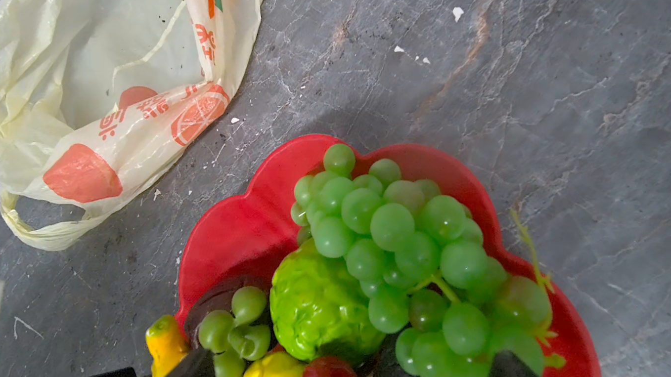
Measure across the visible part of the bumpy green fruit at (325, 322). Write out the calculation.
Real span ≈ 6.6 cm
Opposite edges: (283, 260), (354, 365)
Apparent span = √((354 - 283)² + (365 - 260)²) = 127 px
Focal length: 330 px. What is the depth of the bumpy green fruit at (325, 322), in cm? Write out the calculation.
Depth = focal length · real span / apparent span = 330 · 6.6 / 127 = 17.1 cm
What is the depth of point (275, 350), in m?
0.203
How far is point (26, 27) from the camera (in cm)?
34.2
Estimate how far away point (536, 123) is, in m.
0.207
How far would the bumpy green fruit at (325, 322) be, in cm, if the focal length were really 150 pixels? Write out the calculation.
Depth = focal length · real span / apparent span = 150 · 6.6 / 127 = 7.8 cm
